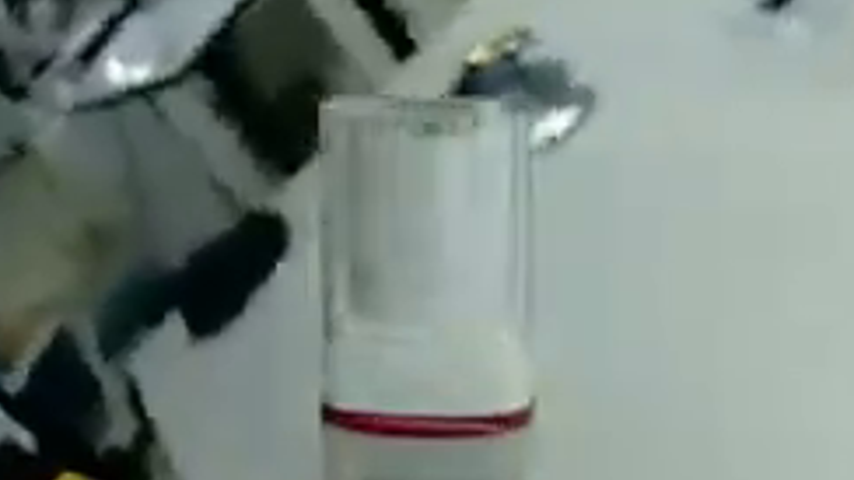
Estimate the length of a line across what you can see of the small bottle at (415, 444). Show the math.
Physical size ≈ 2.6 cm
Edge pixels: (327, 444), (526, 444)
Apparent size = 526 - 327 = 199 px
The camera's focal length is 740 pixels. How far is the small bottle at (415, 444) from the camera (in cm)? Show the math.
Distance = focal length · physical size / apparent size = 740 · 2.6 / 199 = 9.7 cm
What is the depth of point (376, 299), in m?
0.093
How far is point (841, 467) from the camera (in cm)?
17.9
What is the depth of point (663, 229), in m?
0.297
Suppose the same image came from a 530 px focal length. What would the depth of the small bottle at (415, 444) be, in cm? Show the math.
Distance = focal length · physical size / apparent size = 530 · 2.6 / 199 = 6.9 cm
